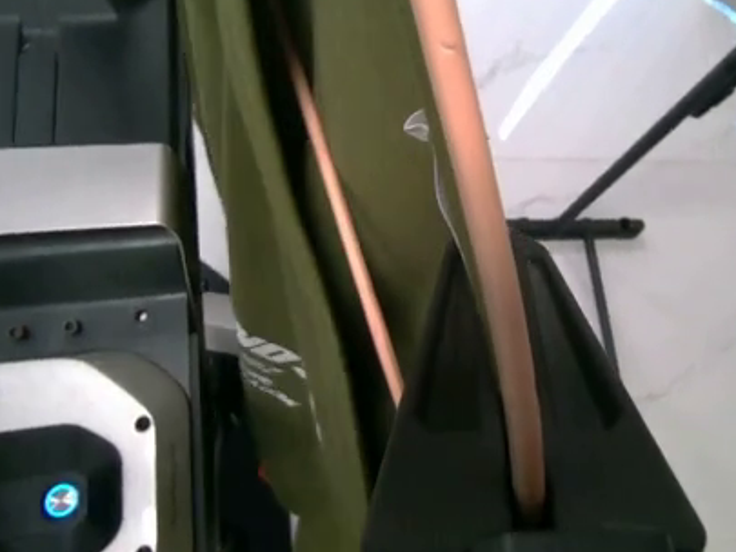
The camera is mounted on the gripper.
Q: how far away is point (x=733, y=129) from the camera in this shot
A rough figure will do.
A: 1317 millimeters.
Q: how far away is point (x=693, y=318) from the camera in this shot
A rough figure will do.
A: 1158 millimeters.
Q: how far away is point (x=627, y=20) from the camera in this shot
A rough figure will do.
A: 1363 millimeters.
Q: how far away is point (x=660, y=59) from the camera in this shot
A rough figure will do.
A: 1345 millimeters.
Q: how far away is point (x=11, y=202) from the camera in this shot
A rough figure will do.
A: 325 millimeters.
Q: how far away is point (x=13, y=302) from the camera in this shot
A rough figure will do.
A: 336 millimeters.
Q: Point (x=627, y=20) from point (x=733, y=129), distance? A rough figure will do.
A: Estimated: 373 millimeters.
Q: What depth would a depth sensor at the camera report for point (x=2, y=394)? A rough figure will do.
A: It's 309 millimeters away.
